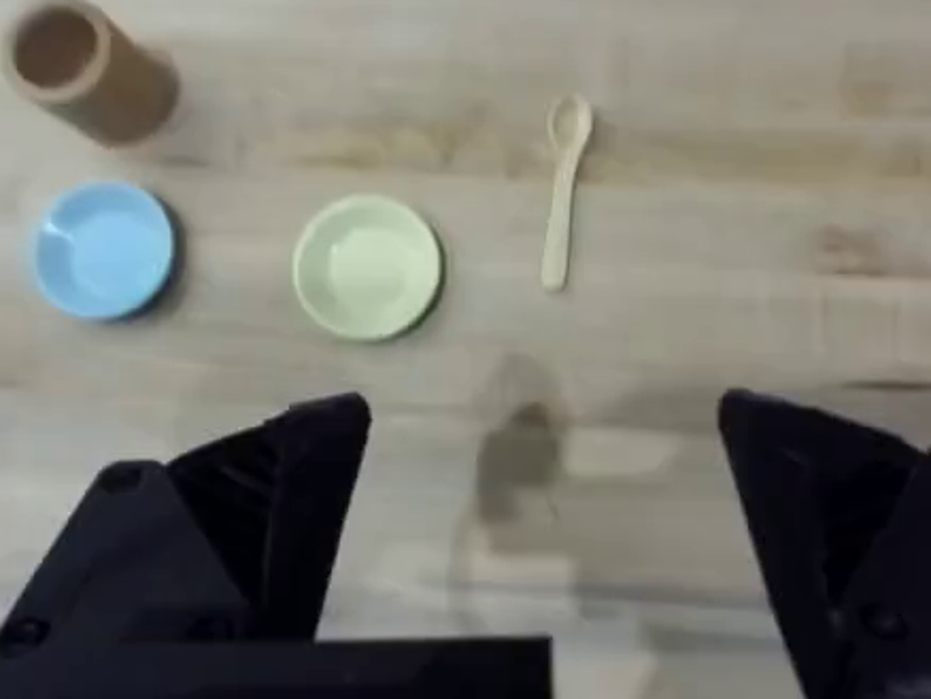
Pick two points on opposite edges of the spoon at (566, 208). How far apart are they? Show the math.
True size ≈ 10.6 cm
Opposite edges: (563, 286), (571, 97)
Size in pixels = √((571 - 563)² + (286 - 97)²) = 189 px
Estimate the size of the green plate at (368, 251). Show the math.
True size ≈ 8.0 cm
Opposite edges: (294, 268), (441, 268)
Size in pixels = 441 - 294 = 147 px
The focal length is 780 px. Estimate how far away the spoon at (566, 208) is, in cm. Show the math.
Distance from the camera = focal length · true size / size in pixels = 780 · 10.6 / 189 = 43.7 cm
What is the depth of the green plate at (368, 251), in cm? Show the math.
Distance from the camera = focal length · true size / size in pixels = 780 · 8.0 / 147 = 42.4 cm
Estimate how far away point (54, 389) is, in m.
0.43
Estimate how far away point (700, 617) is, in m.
0.40
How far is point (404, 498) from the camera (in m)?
0.41
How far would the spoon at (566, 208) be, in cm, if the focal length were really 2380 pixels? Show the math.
Distance from the camera = focal length · true size / size in pixels = 2380 · 10.6 / 189 = 133.5 cm
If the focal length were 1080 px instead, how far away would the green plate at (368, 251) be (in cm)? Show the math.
Distance from the camera = focal length · true size / size in pixels = 1080 · 8.0 / 147 = 58.8 cm
